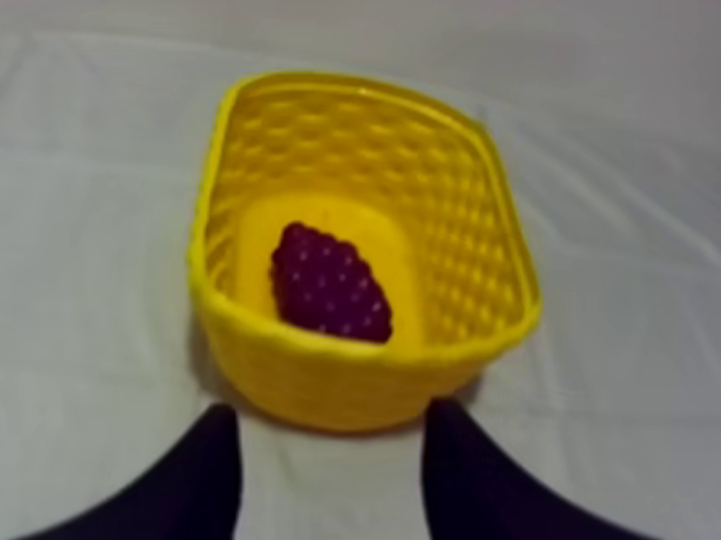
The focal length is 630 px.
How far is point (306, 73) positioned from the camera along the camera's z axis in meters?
0.40

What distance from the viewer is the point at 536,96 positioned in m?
0.66

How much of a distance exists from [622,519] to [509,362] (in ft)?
0.44

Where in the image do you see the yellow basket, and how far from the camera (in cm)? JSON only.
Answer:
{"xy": [354, 380], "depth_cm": 28.6}

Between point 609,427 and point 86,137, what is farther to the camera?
point 86,137

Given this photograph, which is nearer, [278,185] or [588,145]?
[278,185]

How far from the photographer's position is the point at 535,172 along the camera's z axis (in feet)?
1.89

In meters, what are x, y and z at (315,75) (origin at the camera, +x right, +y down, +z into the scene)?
(-0.029, -0.129, 0.404)

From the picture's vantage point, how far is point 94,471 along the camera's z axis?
1.011ft

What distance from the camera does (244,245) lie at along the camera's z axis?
427mm

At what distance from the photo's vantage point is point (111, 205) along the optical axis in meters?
0.44

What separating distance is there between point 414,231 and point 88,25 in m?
0.40

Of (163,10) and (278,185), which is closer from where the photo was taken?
(278,185)

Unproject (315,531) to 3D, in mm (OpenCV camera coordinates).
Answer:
(-24, 139, 316)

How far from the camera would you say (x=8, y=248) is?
1.274 feet

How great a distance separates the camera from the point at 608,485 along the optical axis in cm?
37.1

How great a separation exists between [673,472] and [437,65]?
452 millimetres

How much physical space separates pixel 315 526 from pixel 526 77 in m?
0.52
